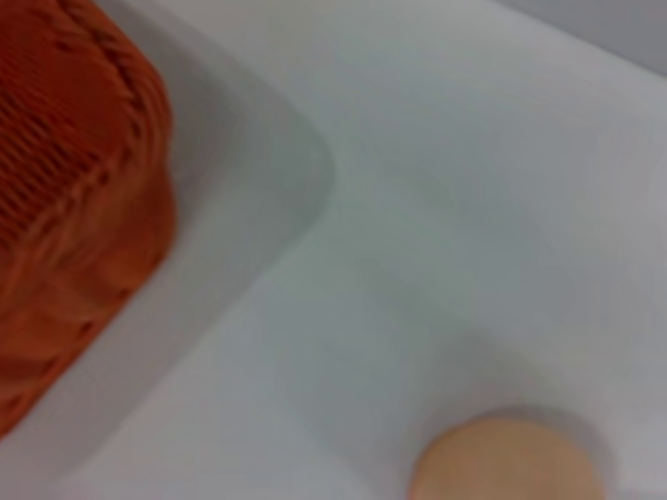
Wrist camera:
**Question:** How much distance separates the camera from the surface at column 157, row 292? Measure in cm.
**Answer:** 27.8 cm from the camera.

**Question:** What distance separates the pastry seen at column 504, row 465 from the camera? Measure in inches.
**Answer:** Depth: 8.7 in.

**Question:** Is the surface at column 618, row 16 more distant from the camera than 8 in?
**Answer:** yes

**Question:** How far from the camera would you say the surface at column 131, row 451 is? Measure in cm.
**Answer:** That's 25.6 cm.

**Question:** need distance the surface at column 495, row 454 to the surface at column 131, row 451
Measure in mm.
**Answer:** 142 mm or so.

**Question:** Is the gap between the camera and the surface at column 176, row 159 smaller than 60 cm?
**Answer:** yes

